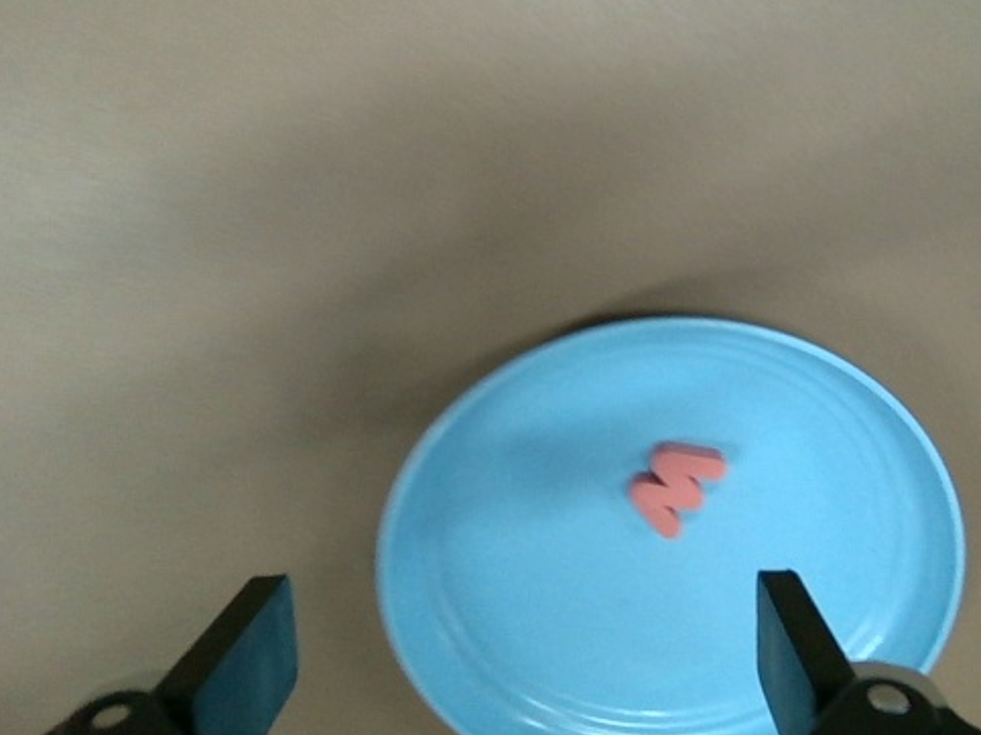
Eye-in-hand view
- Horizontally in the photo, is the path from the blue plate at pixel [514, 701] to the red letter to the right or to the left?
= right
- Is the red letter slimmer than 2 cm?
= No
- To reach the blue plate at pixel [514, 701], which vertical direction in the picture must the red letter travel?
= down
